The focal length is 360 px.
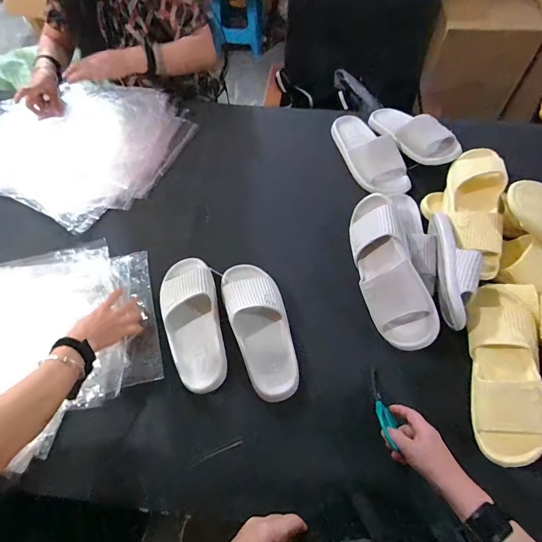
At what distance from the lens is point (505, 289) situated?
66.7 cm

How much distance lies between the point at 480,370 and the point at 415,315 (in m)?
0.140

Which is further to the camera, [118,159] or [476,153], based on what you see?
[118,159]

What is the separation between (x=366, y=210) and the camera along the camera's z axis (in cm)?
77.9

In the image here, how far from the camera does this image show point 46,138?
98.1cm

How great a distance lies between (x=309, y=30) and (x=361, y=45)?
204 millimetres

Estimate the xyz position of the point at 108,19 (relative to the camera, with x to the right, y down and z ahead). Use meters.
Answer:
(-0.481, -0.744, 1.059)

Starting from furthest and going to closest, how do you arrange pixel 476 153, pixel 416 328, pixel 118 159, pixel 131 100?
pixel 131 100
pixel 118 159
pixel 476 153
pixel 416 328

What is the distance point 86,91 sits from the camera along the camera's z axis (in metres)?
1.069

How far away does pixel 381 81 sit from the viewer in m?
1.336

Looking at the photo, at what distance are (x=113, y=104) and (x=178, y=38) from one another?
0.865ft

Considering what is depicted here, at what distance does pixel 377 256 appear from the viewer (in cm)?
70.7

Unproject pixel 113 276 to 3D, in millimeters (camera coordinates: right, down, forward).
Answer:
(-329, 12, 747)

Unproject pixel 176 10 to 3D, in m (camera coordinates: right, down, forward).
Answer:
(-0.257, -0.712, 0.980)

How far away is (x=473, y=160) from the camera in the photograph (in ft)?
2.700

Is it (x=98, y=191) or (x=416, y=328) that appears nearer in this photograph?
(x=416, y=328)

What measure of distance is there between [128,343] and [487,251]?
0.731m

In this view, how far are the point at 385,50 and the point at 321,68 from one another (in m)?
0.238

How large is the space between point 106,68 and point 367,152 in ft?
2.317

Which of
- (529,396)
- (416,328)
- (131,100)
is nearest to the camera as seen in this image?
(529,396)

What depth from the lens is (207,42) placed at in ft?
3.531

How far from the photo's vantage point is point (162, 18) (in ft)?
3.323
